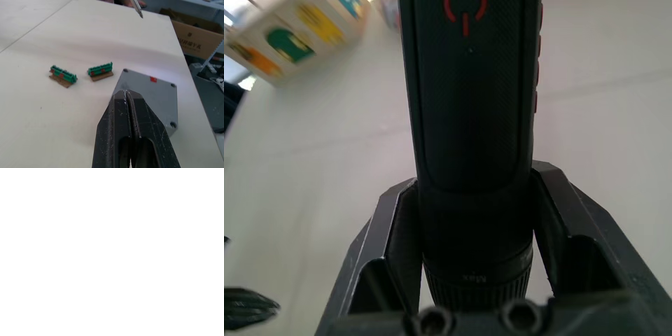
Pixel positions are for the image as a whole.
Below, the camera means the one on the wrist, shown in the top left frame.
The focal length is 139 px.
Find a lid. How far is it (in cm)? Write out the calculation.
Pixel: (154, 91)
Endpoints: (121, 72), (177, 114)
Apparent span = √((177 − 121)² + (114 − 72)²) = 70 px
Actual span ≈ 8.8 cm
Distance from the camera = focal length × actual span / apparent span = 139 × 8.8 / 70 = 17.5 cm
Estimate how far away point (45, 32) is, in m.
0.34
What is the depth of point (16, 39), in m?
0.30
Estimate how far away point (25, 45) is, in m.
0.29
